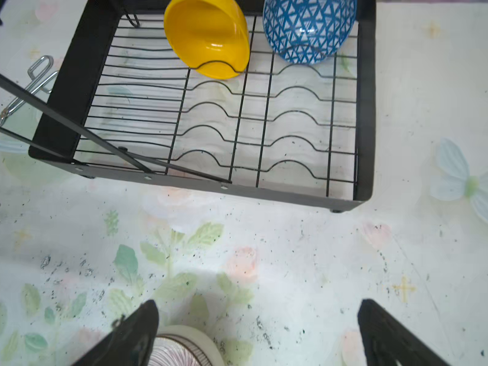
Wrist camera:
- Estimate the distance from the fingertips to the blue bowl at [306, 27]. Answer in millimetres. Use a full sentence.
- The distance from the fingertips to the blue bowl at [306, 27] is 307mm.
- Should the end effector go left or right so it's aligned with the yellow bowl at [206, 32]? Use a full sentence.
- In the photo, the yellow bowl at [206, 32] is found to the left of the gripper.
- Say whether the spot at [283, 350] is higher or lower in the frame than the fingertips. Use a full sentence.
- In the frame, the spot at [283, 350] appears lower than the fingertips.
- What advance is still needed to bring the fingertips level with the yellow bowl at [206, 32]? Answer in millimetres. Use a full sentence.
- In the gripper's forward direction, the gap from the tips to the yellow bowl at [206, 32] measures 289mm.
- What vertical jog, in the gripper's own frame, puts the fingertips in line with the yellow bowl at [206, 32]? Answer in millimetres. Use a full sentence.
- In the eye-in-hand camera, the up/down gap between the gripper's aim and the yellow bowl at [206, 32] is 148mm up.
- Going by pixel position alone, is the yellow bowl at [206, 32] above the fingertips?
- Yes.
